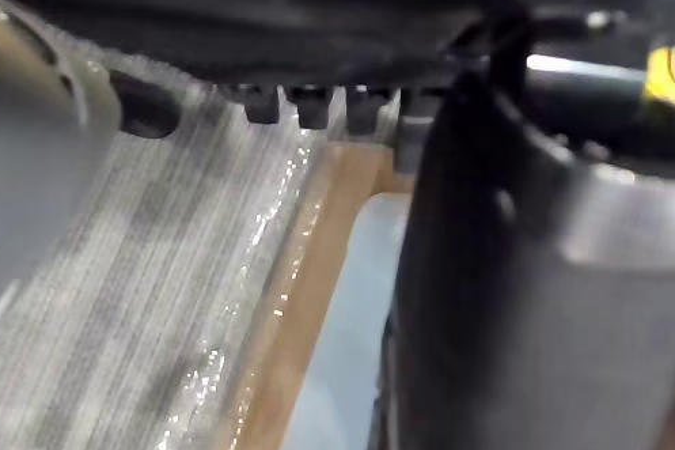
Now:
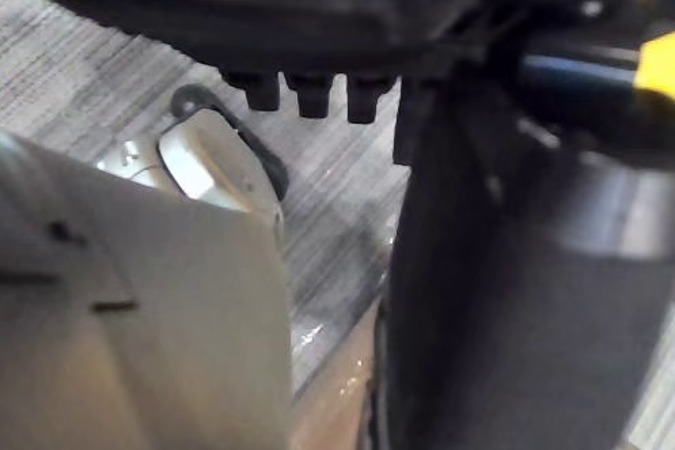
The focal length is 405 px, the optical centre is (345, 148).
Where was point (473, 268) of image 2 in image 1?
on the gripper
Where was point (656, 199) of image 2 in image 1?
moved
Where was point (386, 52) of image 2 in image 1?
on the gripper
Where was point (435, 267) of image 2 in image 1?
on the gripper
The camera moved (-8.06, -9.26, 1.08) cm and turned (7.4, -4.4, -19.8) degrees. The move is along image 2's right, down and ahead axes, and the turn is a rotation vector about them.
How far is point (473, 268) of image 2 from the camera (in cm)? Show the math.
Match in image 1: it moves with the camera, so can't triangulate
Depth ≈ 5.4 cm
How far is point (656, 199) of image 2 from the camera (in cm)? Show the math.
Match in image 1: it moved, so can't triangulate
Depth ≈ 4.4 cm
